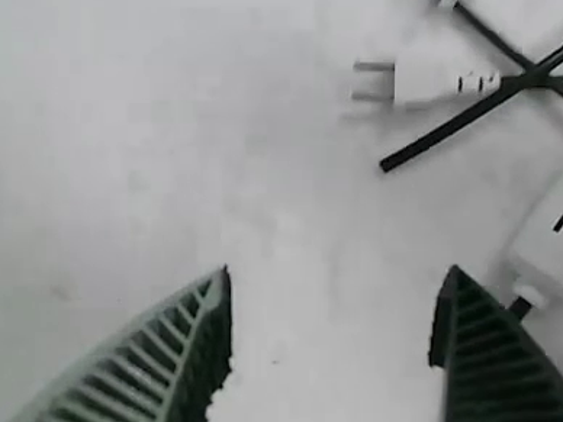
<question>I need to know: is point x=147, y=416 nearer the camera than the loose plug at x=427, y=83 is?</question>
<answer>yep</answer>
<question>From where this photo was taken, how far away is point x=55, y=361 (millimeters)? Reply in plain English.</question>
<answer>The depth of point x=55, y=361 is 261 millimeters.</answer>
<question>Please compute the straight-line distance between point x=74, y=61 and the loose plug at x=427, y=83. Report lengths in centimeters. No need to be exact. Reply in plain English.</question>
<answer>The Euclidean distance from point x=74, y=61 to the loose plug at x=427, y=83 measures 15 centimeters.</answer>
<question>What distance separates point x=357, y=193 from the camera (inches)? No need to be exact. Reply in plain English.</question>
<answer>From the lens, point x=357, y=193 is about 10 inches away.</answer>
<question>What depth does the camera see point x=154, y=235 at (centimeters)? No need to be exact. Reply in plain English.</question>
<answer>Relative to the camera, point x=154, y=235 sits at a depth of 26 centimeters.</answer>
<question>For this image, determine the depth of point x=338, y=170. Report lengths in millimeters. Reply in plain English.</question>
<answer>The estimated depth of point x=338, y=170 from the camera is 251 millimeters.</answer>
